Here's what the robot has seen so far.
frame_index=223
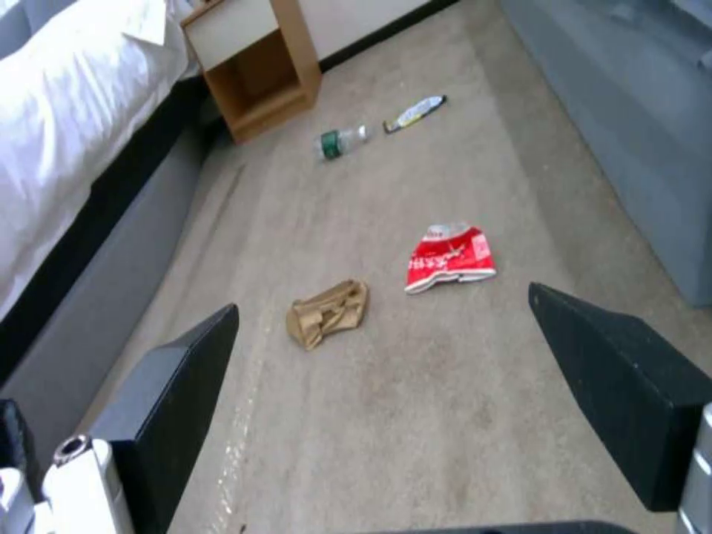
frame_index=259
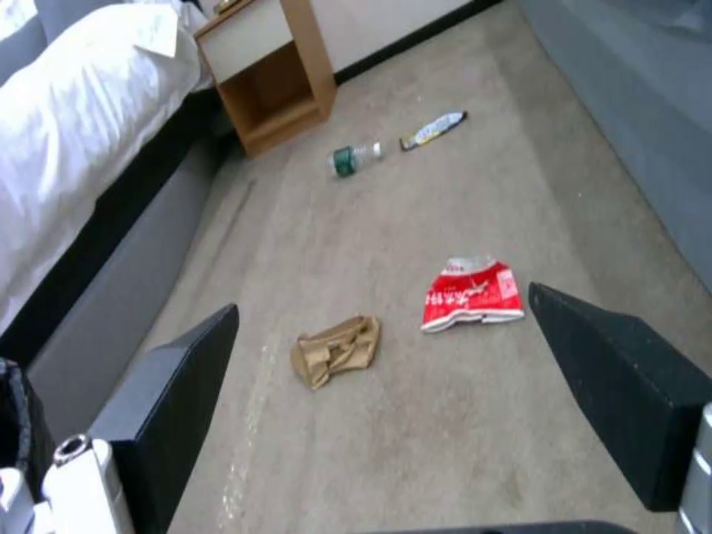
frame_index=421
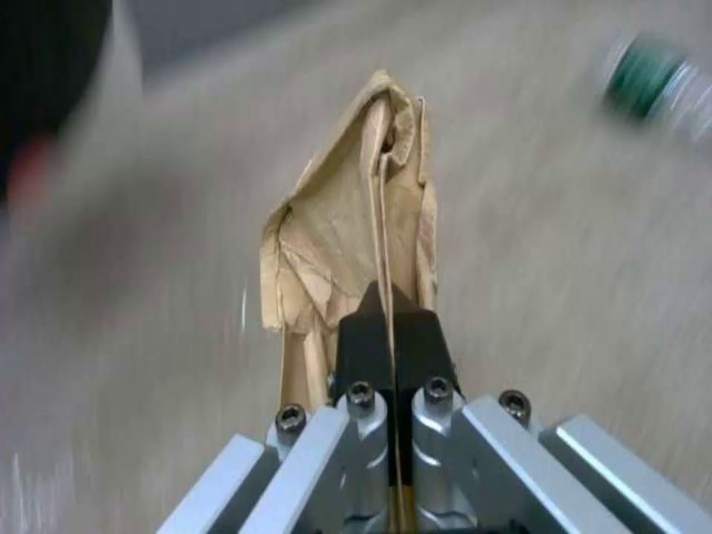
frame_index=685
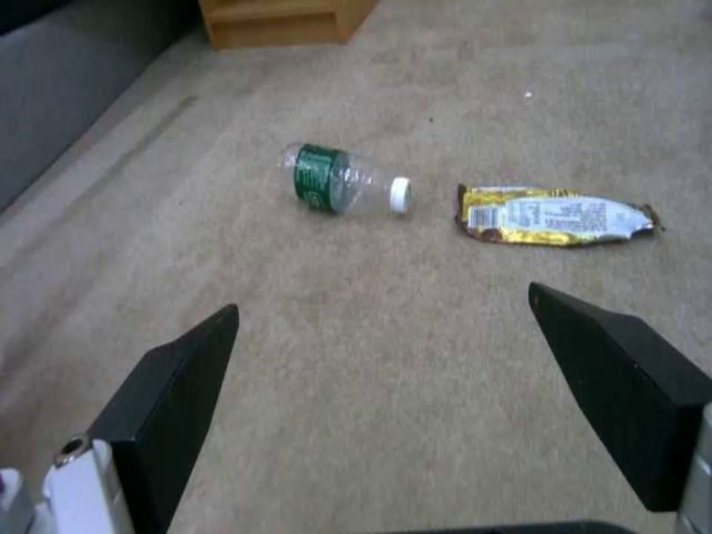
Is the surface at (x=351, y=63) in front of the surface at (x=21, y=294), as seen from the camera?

No

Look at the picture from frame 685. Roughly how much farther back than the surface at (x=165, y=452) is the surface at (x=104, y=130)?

~28.0 inches

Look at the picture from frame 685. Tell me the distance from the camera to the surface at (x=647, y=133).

~18.4 inches

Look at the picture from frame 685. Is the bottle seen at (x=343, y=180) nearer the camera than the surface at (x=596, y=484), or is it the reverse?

The surface at (x=596, y=484)

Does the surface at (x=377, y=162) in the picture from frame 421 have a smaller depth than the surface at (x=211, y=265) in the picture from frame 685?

Yes

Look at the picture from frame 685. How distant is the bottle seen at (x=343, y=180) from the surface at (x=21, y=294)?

~18.1 inches

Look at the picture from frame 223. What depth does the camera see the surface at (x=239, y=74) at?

~70.4 inches

